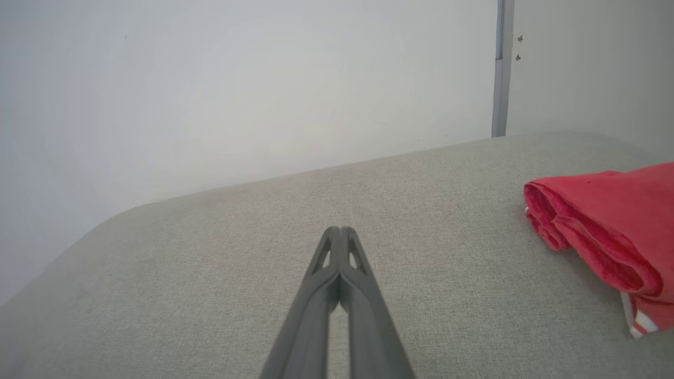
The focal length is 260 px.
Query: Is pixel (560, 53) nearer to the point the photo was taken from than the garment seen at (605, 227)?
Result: no
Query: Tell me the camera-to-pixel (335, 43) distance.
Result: about 52.3 centimeters
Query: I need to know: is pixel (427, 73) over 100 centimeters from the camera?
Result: no
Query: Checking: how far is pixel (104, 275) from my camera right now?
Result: about 38.4 centimeters
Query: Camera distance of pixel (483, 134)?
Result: about 59.3 centimeters
